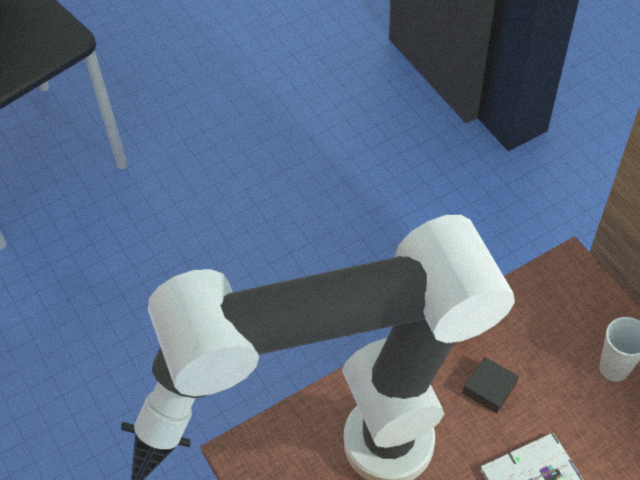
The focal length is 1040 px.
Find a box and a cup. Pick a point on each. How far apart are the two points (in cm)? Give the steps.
Box: pixel (490, 384), depth ~ 163.0 cm
Cup: pixel (623, 341), depth ~ 164.6 cm
Difference across the image ~ 22.3 cm
Depth difference = 164.6 - 163.0 = 1.6 cm
Distance = sqrt(difference across the image**2 + depth difference**2) = sqrt(22.3**2 + 1.6**2) = 22.4 cm
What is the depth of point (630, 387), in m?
1.652
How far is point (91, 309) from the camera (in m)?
2.532
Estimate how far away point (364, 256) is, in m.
2.598
